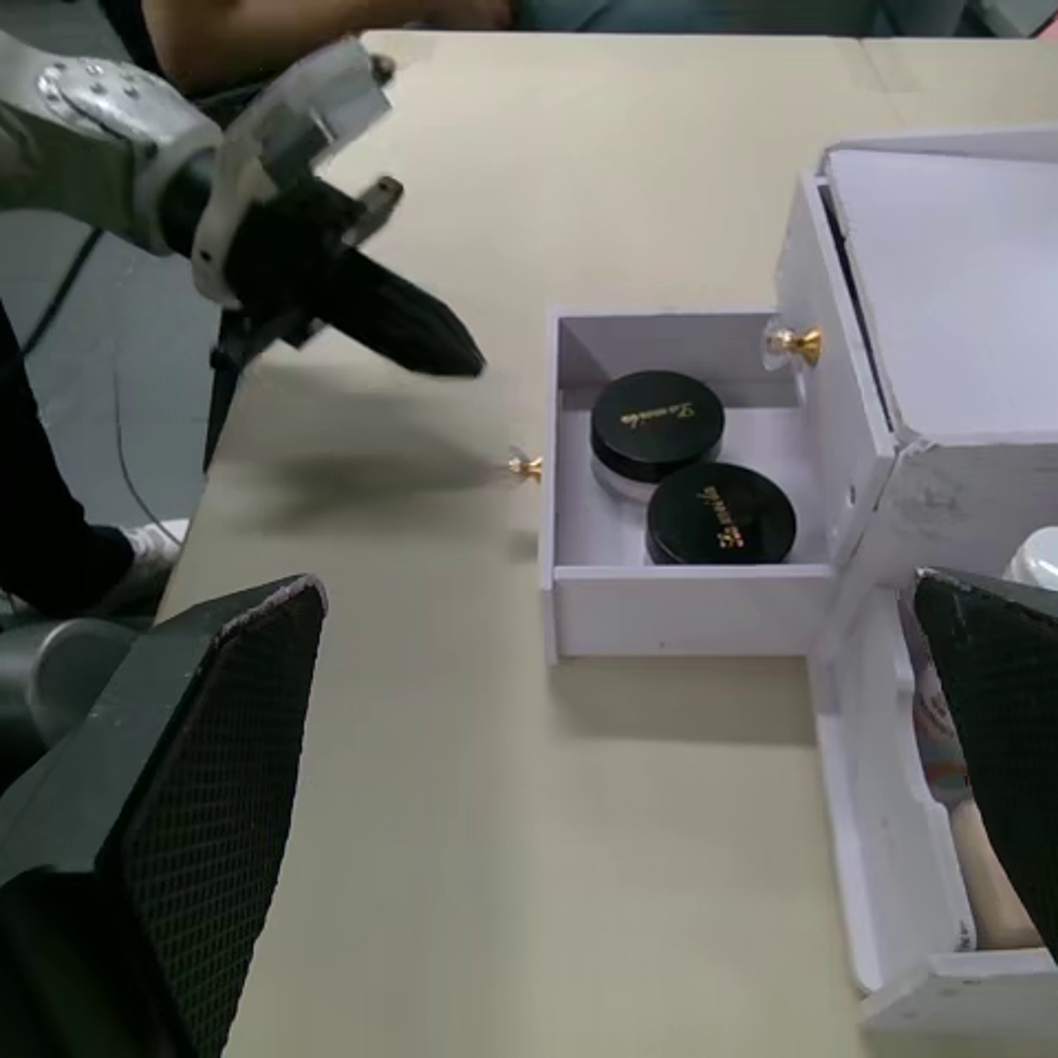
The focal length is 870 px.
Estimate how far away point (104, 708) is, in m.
0.068
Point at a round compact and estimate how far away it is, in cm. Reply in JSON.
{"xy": [717, 512], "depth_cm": 30.1}
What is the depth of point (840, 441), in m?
0.264
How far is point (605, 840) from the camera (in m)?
0.260
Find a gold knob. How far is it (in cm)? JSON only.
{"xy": [805, 347], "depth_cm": 29.2}
